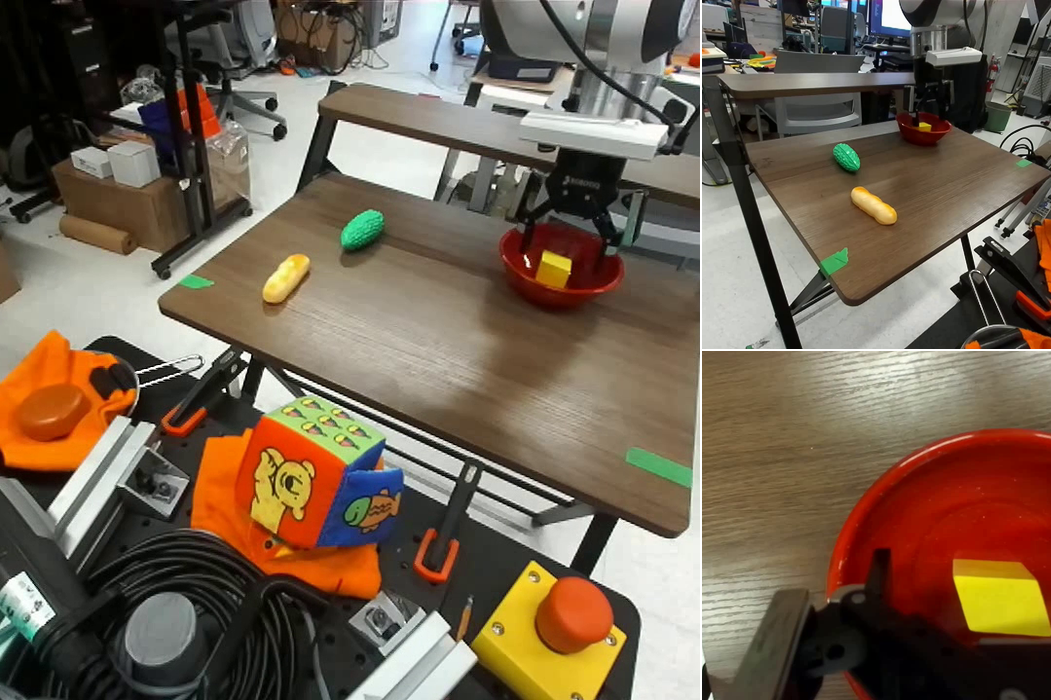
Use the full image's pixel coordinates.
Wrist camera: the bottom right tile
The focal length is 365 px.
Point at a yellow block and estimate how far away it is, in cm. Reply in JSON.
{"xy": [1005, 603], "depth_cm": 17.0}
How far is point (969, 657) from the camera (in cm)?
8.1
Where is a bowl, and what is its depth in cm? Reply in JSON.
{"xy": [994, 474], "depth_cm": 19.1}
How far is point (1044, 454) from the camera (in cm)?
16.2
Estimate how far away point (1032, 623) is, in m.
0.168
